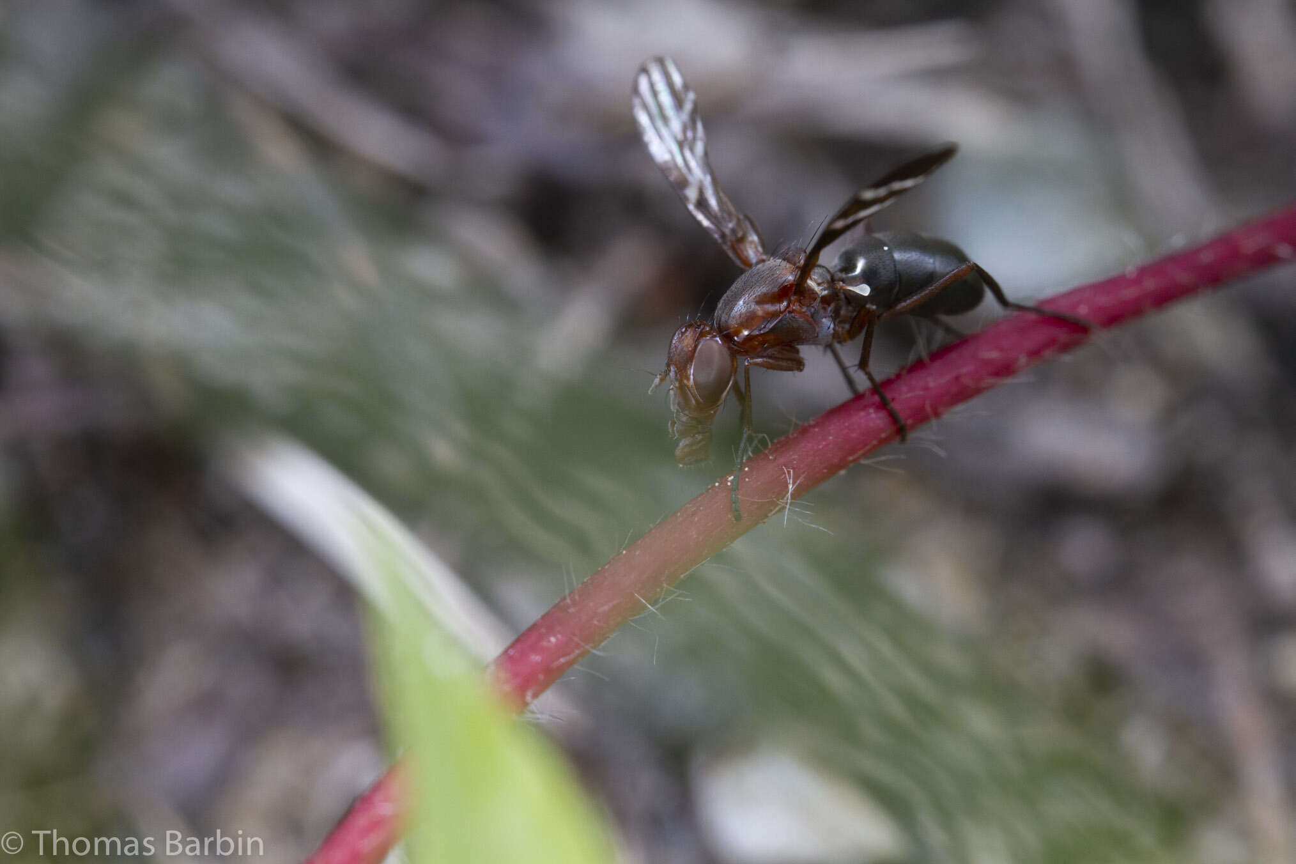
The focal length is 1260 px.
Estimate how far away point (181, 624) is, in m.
0.038
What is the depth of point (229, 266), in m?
0.033
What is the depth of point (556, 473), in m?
0.028
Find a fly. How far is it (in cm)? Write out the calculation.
Location: (791, 278)
Edges: (639, 131), (1090, 325)
Size in the image = √((1090 - 639)² + (325 - 131)²) = 491 px
Actual size ≈ 1.0 cm
Distance from the camera = focal length × actual size / size in the image = 1260 × 1.0 / 491 = 2.6 cm
